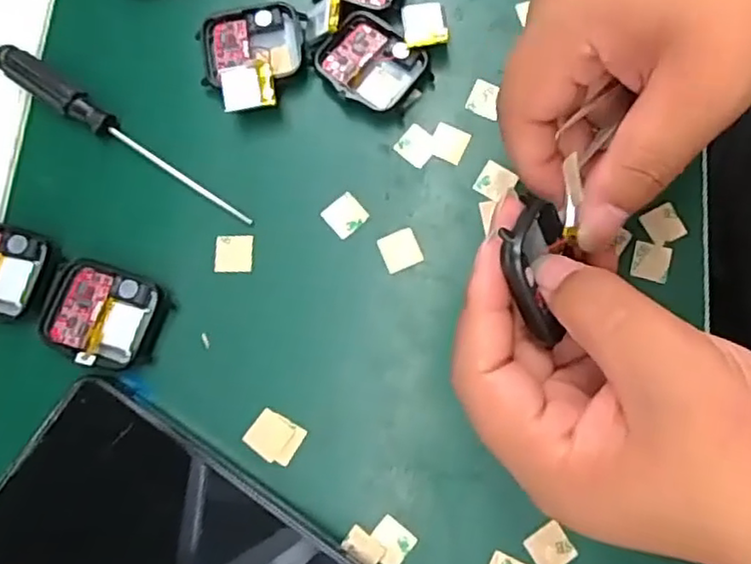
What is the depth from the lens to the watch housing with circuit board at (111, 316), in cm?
26.7
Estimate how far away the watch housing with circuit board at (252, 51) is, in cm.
29.0
